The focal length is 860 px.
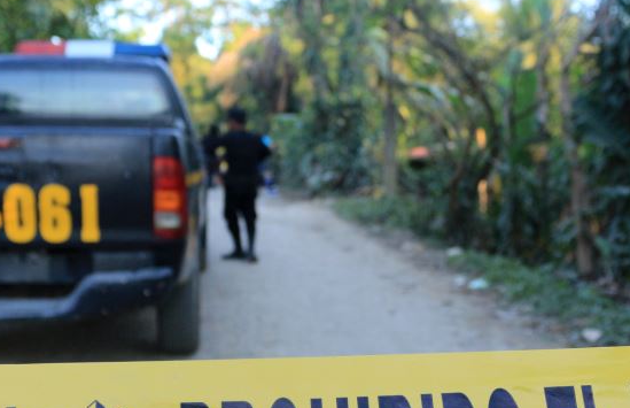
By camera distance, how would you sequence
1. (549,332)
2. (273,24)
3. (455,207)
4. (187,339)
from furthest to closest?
(273,24) > (455,207) > (549,332) > (187,339)

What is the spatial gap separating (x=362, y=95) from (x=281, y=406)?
18708mm

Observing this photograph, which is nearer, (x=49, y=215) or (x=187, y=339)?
(x=49, y=215)

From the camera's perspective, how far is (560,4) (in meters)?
14.8

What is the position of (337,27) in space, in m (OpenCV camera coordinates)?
(0.47, -3.58, 17.50)

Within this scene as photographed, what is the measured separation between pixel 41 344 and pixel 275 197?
16.0 meters

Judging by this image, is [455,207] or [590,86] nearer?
[590,86]

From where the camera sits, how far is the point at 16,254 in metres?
4.58

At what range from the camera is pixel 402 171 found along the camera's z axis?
1657cm

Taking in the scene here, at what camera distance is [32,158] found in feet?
14.5

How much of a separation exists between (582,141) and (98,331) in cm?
517

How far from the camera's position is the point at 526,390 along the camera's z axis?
6.05 feet

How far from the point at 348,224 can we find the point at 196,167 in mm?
8182

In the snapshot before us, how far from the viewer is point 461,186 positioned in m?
11.0

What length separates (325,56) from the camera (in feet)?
65.5

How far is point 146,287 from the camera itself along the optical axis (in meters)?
4.58

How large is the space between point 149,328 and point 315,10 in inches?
439

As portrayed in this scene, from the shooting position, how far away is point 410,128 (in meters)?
16.8

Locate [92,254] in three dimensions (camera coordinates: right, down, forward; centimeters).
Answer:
(-119, 27, 460)

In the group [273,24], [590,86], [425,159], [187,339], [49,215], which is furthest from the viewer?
[273,24]

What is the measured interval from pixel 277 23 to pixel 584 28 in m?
16.0

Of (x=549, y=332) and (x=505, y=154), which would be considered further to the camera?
(x=505, y=154)

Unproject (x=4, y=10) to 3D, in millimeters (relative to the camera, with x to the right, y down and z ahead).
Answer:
(-4067, -2518, 11472)
